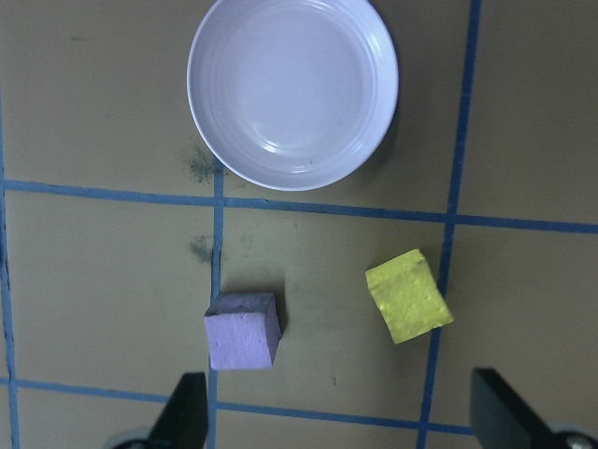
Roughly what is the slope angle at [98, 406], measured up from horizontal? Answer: 0 deg
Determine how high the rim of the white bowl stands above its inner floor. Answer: 23 mm
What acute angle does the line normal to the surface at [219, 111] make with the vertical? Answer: 24 deg
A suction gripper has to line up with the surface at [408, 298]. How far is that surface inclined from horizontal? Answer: 1 deg
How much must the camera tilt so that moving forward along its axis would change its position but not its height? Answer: 79 deg
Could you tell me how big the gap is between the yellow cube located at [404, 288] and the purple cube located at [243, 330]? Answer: 97 mm
